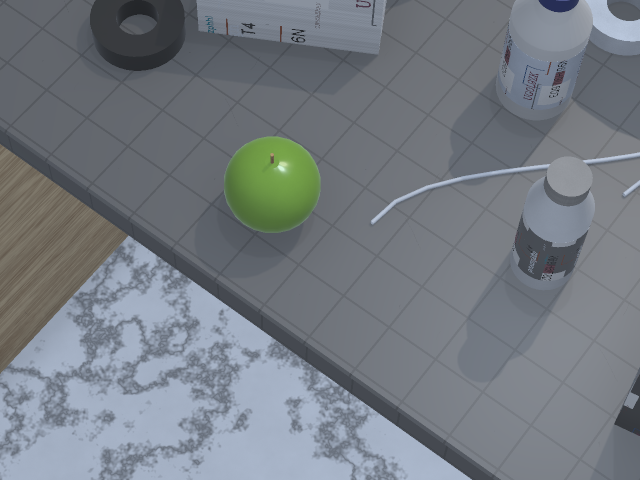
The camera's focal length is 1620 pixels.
**How far back from the lens is the surface at x=64, y=254? Roughly is fine.**
The surface at x=64, y=254 sits 190 cm from the camera.

**Is the gap between the camera and the bottle at pixel x=553, y=225 smaller than 57 cm?**
No.

**Can you tell how far the surface at x=606, y=2 is from the camera? Roughly is fine.**
Relative to the camera, the surface at x=606, y=2 sits at a depth of 124 cm.

**How far apart, point to point, are the surface at x=64, y=254 and the bottle at pixel x=553, y=225? Roughly is fine.**
The actual distance between the surface at x=64, y=254 and the bottle at pixel x=553, y=225 is close to 95 cm.

